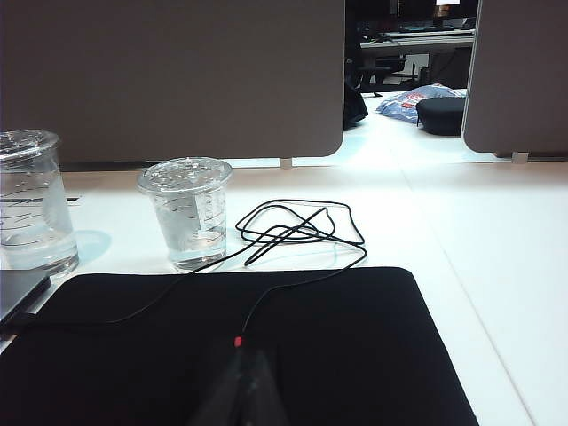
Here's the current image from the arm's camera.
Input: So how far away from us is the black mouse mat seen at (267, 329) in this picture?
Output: 33.8 centimetres
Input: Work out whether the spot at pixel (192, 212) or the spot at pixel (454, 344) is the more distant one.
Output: the spot at pixel (192, 212)
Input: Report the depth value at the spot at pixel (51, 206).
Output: 41.1 centimetres
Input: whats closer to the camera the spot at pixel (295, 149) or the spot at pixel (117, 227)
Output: the spot at pixel (117, 227)
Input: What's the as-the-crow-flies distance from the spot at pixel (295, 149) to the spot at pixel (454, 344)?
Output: 44.7 centimetres
